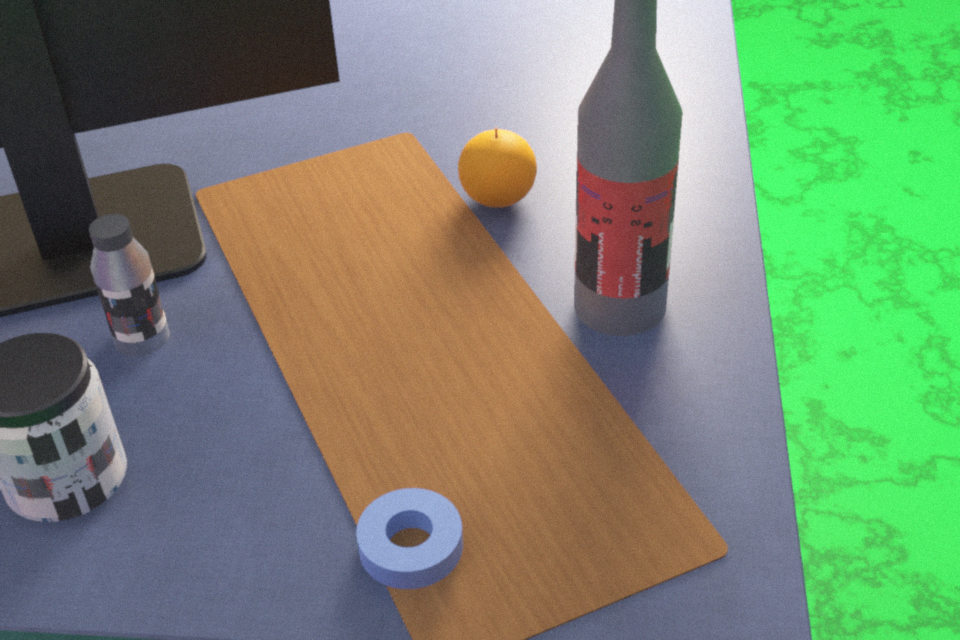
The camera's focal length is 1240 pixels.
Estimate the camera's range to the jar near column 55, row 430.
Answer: 817 millimetres.
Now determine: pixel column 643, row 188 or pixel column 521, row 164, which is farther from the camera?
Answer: Pixel column 521, row 164.
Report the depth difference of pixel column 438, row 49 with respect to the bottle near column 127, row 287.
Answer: 394 millimetres.
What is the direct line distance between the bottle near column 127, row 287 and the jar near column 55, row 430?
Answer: 169 millimetres.
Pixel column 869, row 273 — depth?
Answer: 2043 millimetres.
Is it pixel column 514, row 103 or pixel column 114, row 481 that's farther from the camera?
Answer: Pixel column 514, row 103.
